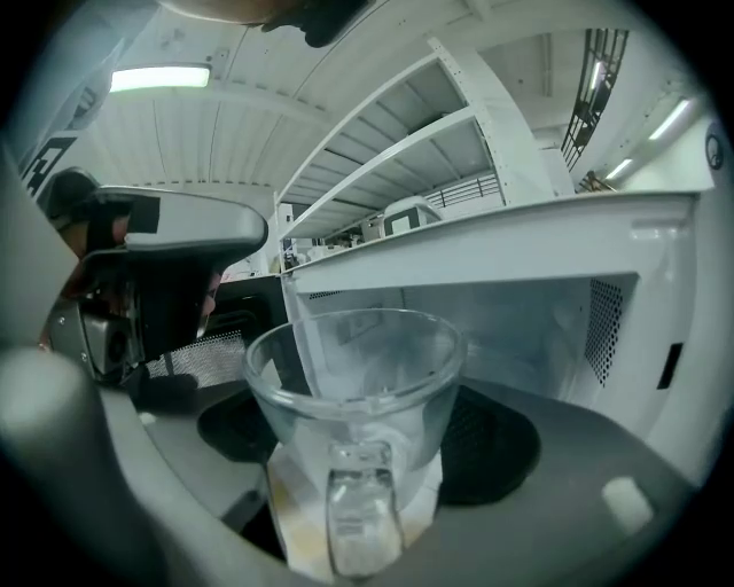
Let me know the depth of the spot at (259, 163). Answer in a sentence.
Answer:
The spot at (259, 163) sits about 6.8 feet away.
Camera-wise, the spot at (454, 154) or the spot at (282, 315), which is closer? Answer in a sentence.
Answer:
The spot at (282, 315) is closest.
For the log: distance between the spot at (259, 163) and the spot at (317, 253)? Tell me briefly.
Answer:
Close to 6.4 feet.
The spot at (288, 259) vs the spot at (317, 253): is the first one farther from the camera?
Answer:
Yes
